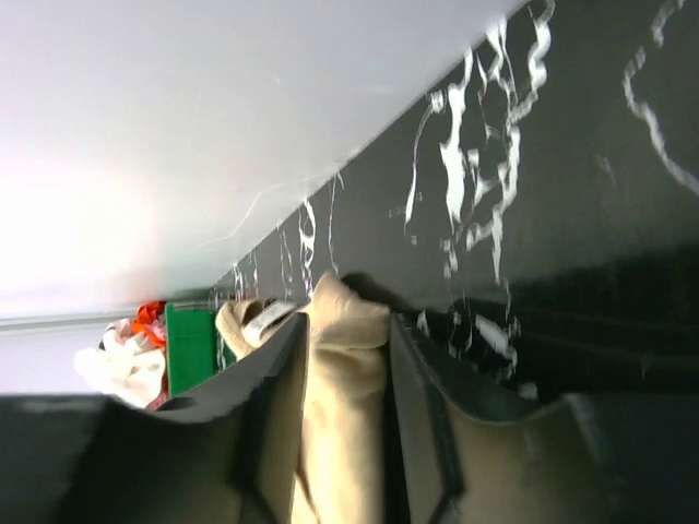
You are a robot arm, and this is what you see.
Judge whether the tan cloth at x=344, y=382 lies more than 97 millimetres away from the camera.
Yes.
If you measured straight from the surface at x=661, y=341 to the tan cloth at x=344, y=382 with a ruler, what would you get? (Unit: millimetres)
101 millimetres.
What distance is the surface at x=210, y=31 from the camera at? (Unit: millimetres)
97 millimetres.
